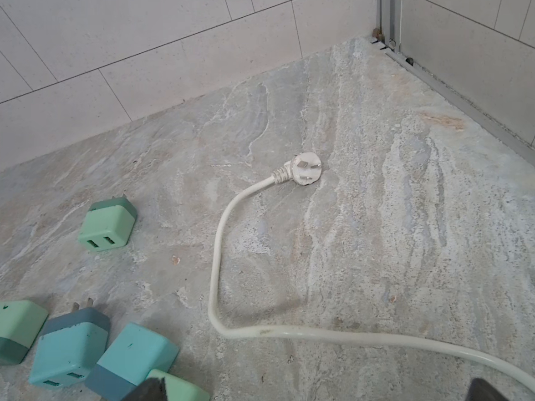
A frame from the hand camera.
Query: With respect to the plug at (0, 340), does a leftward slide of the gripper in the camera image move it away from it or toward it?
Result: Toward it
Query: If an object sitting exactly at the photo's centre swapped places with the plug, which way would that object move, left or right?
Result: Left
